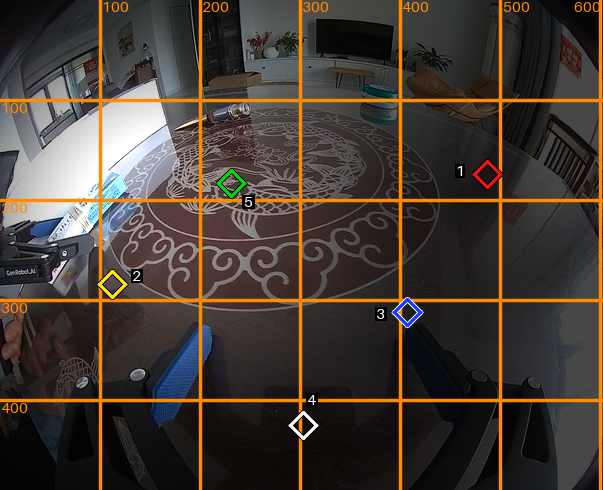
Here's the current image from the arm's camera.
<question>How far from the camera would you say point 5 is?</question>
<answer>Relative to the camera, point 5 sits at a depth of 18.9cm.</answer>
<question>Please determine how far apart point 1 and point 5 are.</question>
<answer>The 3D distance between point 1 and point 5 comes to 30.8cm.</answer>
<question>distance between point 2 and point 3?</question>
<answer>Point 2 and point 3 are 20.3cm apart.</answer>
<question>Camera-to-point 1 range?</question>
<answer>From the look of it, point 1 is 22.0cm from the camera.</answer>
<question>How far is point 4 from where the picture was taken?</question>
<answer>The camera is separated from point 4 by 8.7cm.</answer>
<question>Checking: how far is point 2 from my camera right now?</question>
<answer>The estimated depth of point 2 from the camera is 13.0cm.</answer>
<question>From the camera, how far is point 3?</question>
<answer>From the look of it, point 3 is 11.9cm from the camera.</answer>
